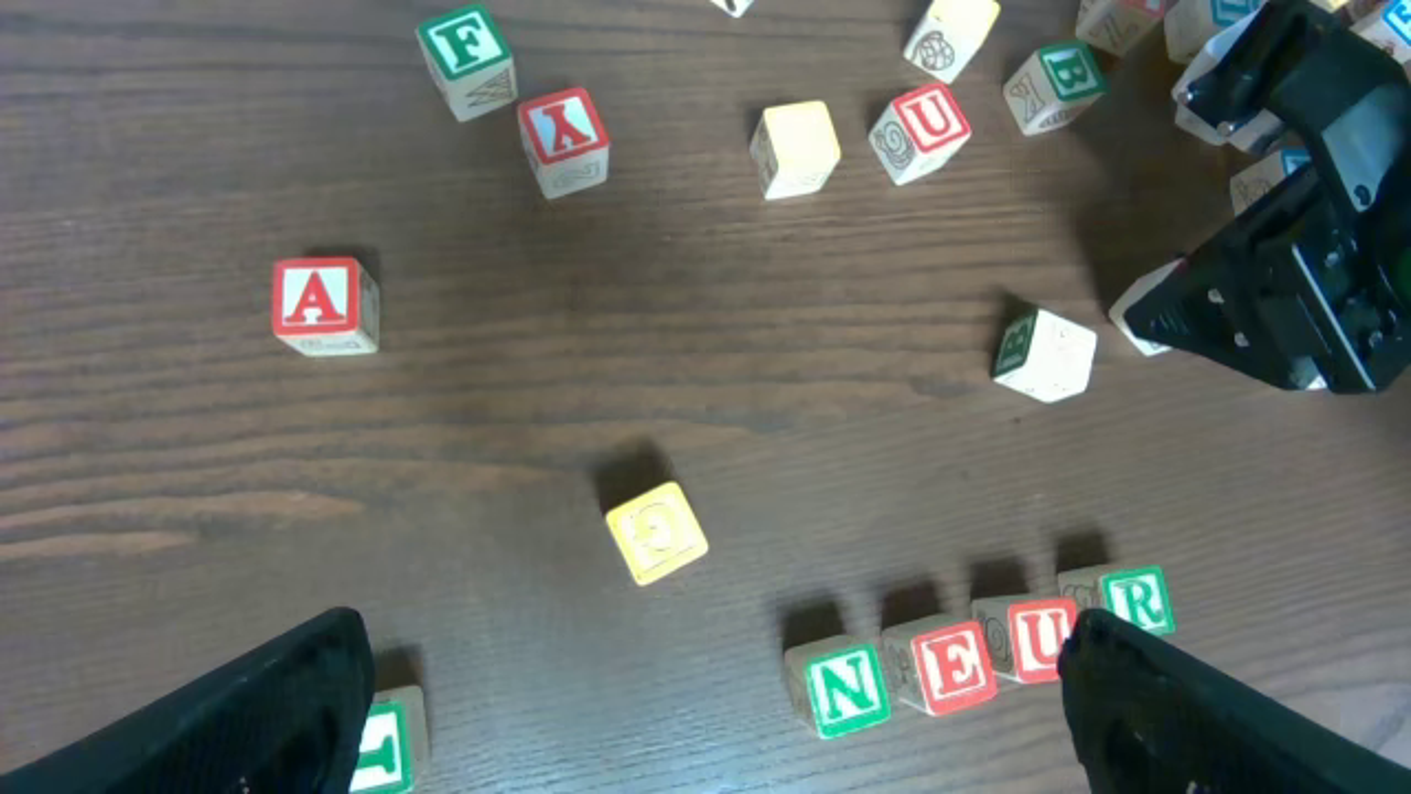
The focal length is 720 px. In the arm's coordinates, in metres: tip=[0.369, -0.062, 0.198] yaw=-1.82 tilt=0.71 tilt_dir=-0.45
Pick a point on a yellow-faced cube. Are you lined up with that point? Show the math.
Yellow-faced cube: at (658, 537)
Where the gripper would land if lowered vertically: (616, 597)
Gap right in the picture ≈ 0.013 m
Gap up in the picture ≈ 0.024 m
Picture right, in the arm's axes = (cos(yaw), sin(yaw)) = (cos(-1.82), sin(-1.82)) = (-0.247, -0.969)
Picture up, in the arm's axes = (-sin(yaw), cos(yaw)) = (0.969, -0.247)
Move = gap right × picture right + gap up × picture up = 0.013 × (-0.247, -0.969) + 0.024 × (0.969, -0.247) = (0.020, -0.019) m
Goal = tip + move = (0.369, -0.062) + (0.020, -0.019) = (0.389, -0.081) m
Distance to move = √(0.020² + (-0.019)²) = 0.028 m
Lined up (within 0.02 m)? 0.028 ≥ 0.02, so no
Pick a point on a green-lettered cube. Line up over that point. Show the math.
Green-lettered cube: at (468, 56)
Where the gripper would land if lowered vertically: (616, 597)
Gap right in the picture ≈ -0.072 m
Gap up in the picture ≈ 0.216 m
Picture right, in the arm's axes = (cos(yaw), sin(yaw)) = (cos(-1.82), sin(-1.82)) = (-0.247, -0.969)
Picture up, in the arm's axes = (-sin(yaw), cos(yaw)) = (0.969, -0.247)
Move = gap right × picture right + gap up × picture up = -0.072 × (-0.247, -0.969) + 0.216 × (0.969, -0.247) = (0.227, 0.016) m
Goal = tip + move = (0.369, -0.062) + (0.227, 0.016) = (0.596, -0.046) m
Distance to move = √(0.227² + 0.016²) = 0.228 m
Lined up before moving (within 0.02 m)? 0.228 ≥ 0.02, so no
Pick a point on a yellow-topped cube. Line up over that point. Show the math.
Yellow-topped cube: at (796, 151)
Where the gripper would land if lowered vertically: (616, 597)
Gap right in the picture ≈ 0.067 m
Gap up in the picture ≈ 0.187 m
Picture right, in the arm's axes = (cos(yaw), sin(yaw)) = (cos(-1.82), sin(-1.82)) = (-0.247, -0.969)
Picture up, in the arm's axes = (-sin(yaw), cos(yaw)) = (0.969, -0.247)
Move = gap right × picture right + gap up × picture up = 0.067 × (-0.247, -0.969) + 0.187 × (0.969, -0.247) = (0.165, -0.111) m
Goal = tip + move = (0.369, -0.062) + (0.165, -0.111) = (0.534, -0.173) m
Distance to move = √(0.165² + (-0.111)²) = 0.199 m
Lined up before moving (within 0.02 m)? 0.199 ≥ 0.02, so no
